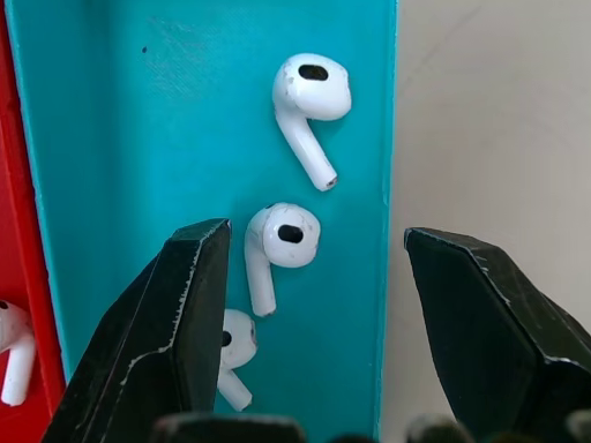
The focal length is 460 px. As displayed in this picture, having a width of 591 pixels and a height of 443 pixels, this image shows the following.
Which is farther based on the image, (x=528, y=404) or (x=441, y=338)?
(x=441, y=338)

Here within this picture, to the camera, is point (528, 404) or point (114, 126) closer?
point (528, 404)

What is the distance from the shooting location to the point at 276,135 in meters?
0.111

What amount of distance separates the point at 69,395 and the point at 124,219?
0.065 m

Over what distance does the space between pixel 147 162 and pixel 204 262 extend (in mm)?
46

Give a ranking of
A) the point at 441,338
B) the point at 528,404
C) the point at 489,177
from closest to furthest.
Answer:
1. the point at 528,404
2. the point at 441,338
3. the point at 489,177

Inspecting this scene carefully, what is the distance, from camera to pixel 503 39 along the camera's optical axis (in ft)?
0.351

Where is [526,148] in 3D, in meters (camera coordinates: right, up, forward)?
(0.058, 0.018, 0.114)

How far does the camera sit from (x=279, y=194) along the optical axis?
4.52 inches

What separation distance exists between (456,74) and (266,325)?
79 millimetres

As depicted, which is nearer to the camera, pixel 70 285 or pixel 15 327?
pixel 70 285

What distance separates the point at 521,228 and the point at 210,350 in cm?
8.5

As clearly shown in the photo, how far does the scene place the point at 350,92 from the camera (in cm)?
10.2

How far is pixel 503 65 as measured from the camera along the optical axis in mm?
109

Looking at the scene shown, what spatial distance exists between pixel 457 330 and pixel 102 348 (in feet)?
0.195

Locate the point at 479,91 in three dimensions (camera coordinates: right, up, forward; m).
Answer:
(0.044, 0.031, 0.109)

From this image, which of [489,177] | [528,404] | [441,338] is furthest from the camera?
[489,177]

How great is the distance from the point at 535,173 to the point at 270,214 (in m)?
0.068

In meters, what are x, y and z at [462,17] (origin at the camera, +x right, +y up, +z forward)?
(0.039, 0.047, 0.105)

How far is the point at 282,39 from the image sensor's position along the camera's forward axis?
0.107 metres

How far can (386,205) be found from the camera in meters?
0.113

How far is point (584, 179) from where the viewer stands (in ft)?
0.384

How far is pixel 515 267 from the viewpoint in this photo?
76 millimetres
